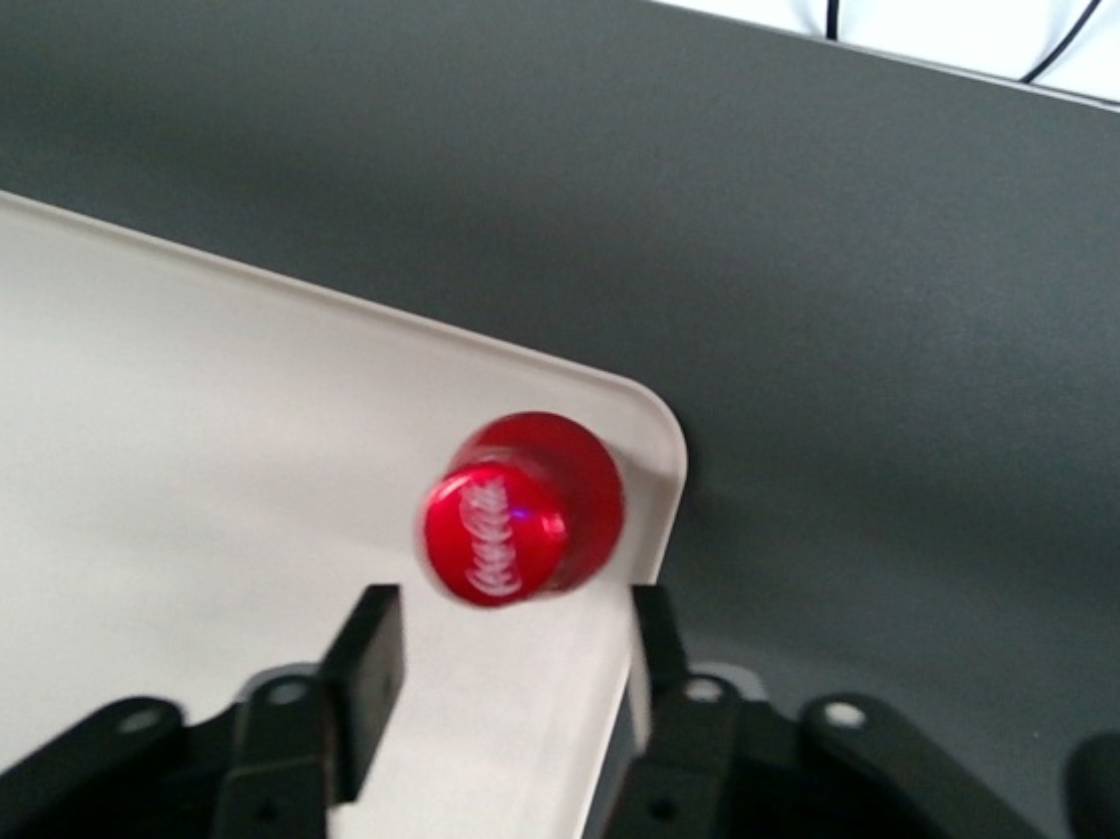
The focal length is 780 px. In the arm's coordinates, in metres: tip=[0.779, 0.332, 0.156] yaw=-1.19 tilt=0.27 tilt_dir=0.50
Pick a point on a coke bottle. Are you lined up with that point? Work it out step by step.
Coke bottle: pixel (520, 530)
Spot straight below the gripper: (546, 541)
Error right in the image ≈ 0.005 m, ignoring height (the point only appears left of the landing spot because of the viewpoint)
Error up in the image ≈ 0.020 m
Image right, in the arm's axes = (cos(yaw), sin(yaw)) = (cos(-1.19), sin(-1.19)) = (0.372, -0.928)
Image up, in the arm's axes = (-sin(yaw), cos(yaw)) = (0.928, 0.372)
Move = error right × image right + error up × image up = 0.005 × (0.372, -0.928) + 0.020 × (0.928, 0.372) = (0.020, 0.003) m
New position = tip + move = (0.779, 0.332) + (0.020, 0.003) = (0.799, 0.335) m
Length of the move = √(0.020² + 0.003²) = 0.02022 m
Lined up (within 0.02 m)? 0.02022 ≥ 0.02, so no
